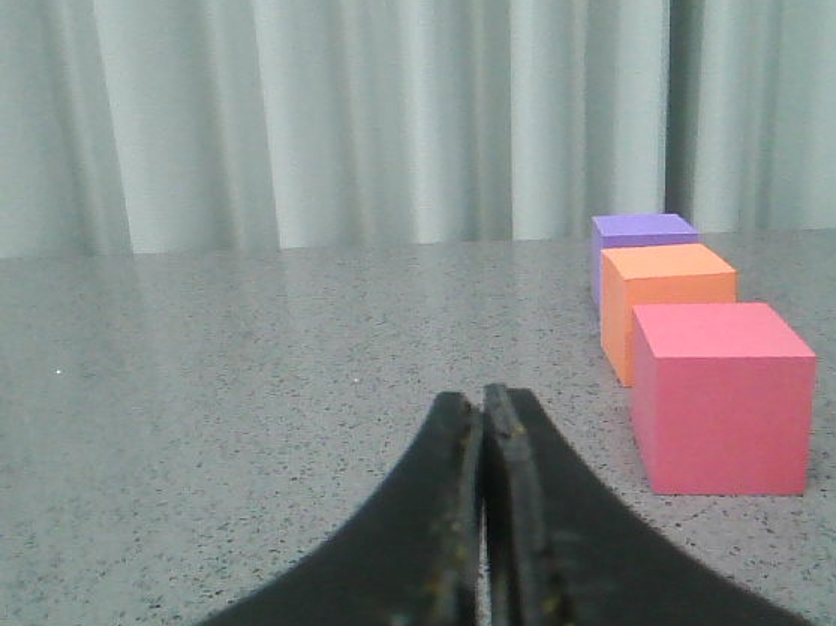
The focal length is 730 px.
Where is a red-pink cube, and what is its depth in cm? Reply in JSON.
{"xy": [724, 384], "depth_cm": 28.3}
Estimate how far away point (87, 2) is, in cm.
67.0
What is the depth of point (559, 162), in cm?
71.3
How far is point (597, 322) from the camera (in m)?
0.49
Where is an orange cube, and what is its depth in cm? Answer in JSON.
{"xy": [650, 274], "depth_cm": 38.2}
